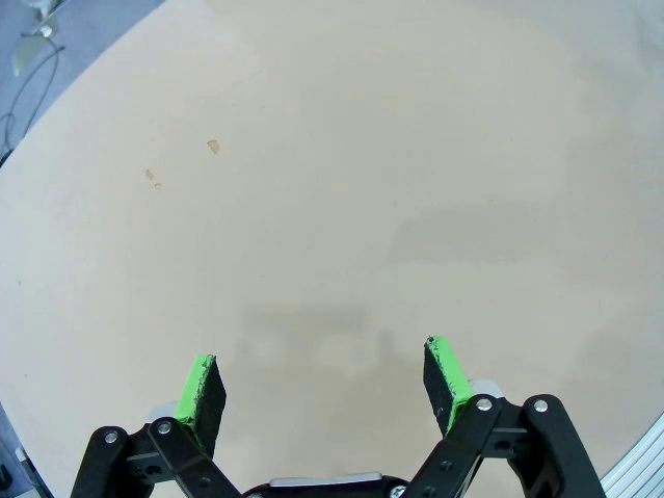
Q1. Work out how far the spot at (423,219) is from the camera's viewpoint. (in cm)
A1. 25.2 centimetres

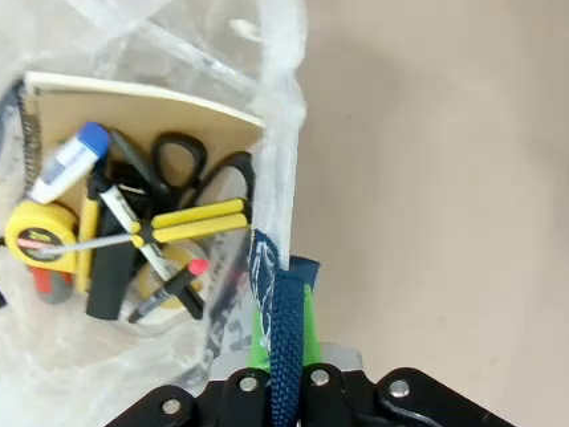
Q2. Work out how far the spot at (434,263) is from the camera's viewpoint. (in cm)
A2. 38.7 centimetres

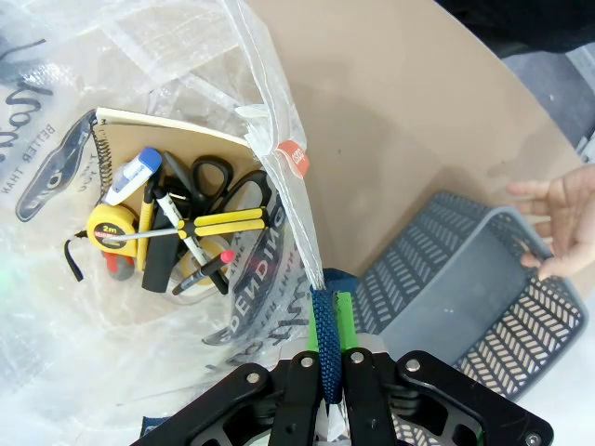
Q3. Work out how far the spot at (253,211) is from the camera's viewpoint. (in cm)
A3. 17.2 centimetres

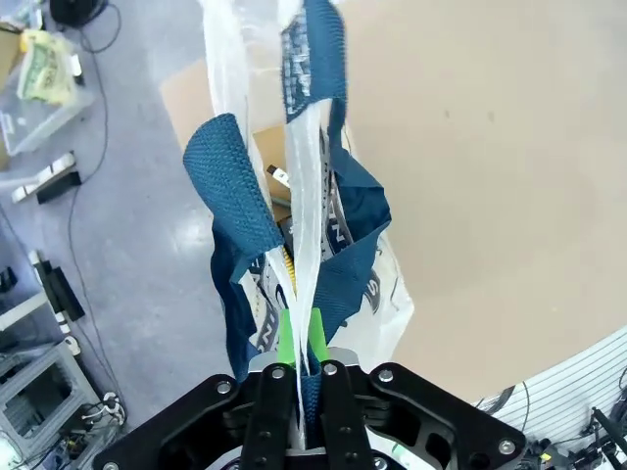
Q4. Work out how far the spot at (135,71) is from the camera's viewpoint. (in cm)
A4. 115.4 centimetres

